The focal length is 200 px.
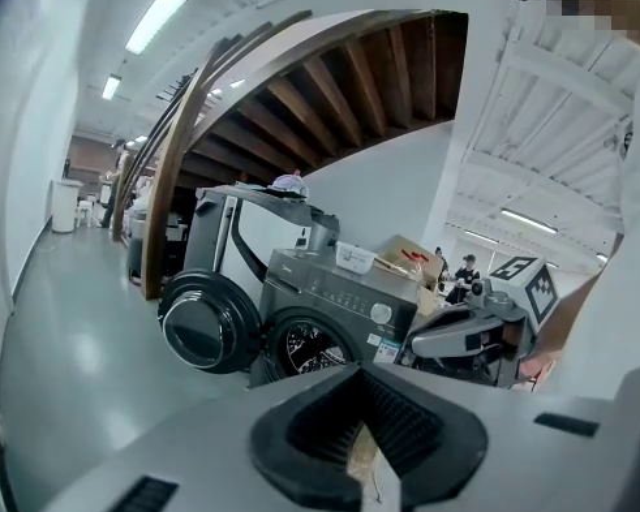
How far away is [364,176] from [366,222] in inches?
20.06

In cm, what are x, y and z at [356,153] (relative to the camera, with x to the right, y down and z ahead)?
(37.8, -116.0, 203.5)

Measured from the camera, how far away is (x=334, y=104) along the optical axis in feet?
4.400

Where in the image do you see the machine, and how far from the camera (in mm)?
[327, 322], 669 mm

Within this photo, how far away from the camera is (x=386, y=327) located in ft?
1.873

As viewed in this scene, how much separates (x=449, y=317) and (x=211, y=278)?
31.10 inches

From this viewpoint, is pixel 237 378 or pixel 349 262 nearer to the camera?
pixel 349 262

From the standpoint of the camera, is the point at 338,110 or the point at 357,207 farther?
the point at 357,207

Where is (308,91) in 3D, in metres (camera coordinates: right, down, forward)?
(-0.133, -1.232, 1.253)

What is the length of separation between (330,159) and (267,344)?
2.030 metres

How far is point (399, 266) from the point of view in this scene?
4.411 ft

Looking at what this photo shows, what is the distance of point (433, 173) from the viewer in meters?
1.727

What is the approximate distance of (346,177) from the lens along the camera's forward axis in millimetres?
2111

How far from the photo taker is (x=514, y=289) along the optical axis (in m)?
0.143

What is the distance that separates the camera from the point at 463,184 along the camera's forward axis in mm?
2985

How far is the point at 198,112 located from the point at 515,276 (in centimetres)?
211.4

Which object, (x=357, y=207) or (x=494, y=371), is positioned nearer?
(x=494, y=371)

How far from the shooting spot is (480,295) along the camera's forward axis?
18.8 cm
